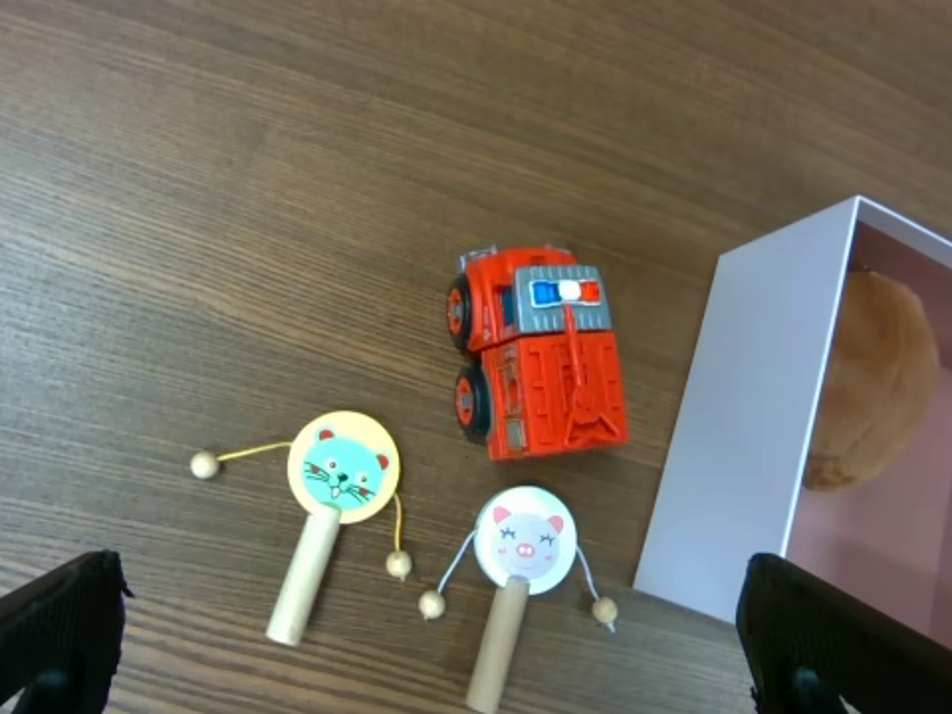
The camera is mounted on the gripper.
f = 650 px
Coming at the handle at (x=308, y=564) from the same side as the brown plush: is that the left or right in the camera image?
right
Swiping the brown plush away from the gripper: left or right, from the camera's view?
right
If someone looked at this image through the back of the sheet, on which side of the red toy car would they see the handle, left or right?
right
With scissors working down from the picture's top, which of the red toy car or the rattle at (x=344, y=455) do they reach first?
the red toy car
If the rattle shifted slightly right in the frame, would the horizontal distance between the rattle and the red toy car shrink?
yes
